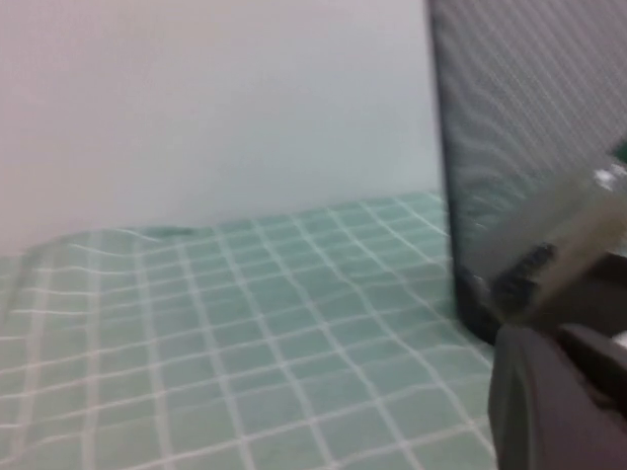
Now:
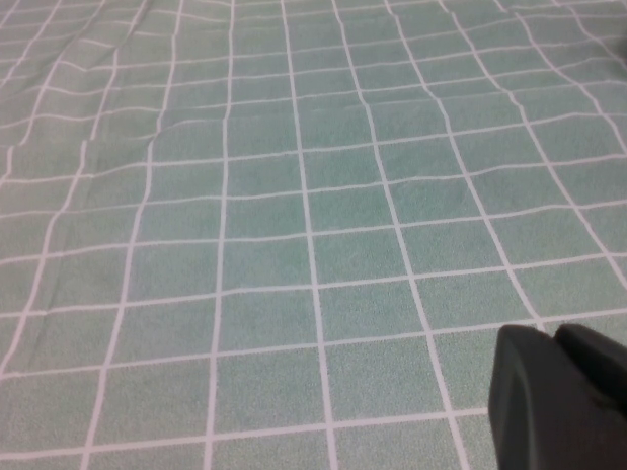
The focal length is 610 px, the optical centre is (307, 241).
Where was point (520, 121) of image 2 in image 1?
[370, 398]
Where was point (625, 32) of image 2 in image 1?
[447, 294]
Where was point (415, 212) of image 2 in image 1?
out of view
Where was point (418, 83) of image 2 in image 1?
[275, 363]
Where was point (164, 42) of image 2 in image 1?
[18, 343]
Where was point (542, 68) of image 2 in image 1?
[383, 336]
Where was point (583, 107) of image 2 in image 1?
[424, 378]
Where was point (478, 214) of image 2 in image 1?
out of view
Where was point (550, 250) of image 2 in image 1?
out of view
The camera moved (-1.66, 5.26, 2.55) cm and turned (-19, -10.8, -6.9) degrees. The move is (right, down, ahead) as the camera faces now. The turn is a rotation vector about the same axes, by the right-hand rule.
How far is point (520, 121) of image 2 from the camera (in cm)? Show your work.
Same point in image 1: (370, 398)
Lens distortion: small
Without the rotation = (370, 398) rotated by (19, 10.8, 6.9) degrees = (479, 207)
Shift in y = 207 - 121 = 86 px
Pixels from centre = 207 - 241 = -34 px
Depth = (focal length * move down - pixels from centre * move ahead) / shift = (610 * 5.26 - (-34) * 2.55) / 86 = (3208.6 - (-86.7)) / 86 = 3295.3 / 86 = 38.3 cm
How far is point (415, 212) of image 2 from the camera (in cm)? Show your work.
Same point in image 1: out of view, so can't triangulate
Depth by eye ≈ 32.8 cm
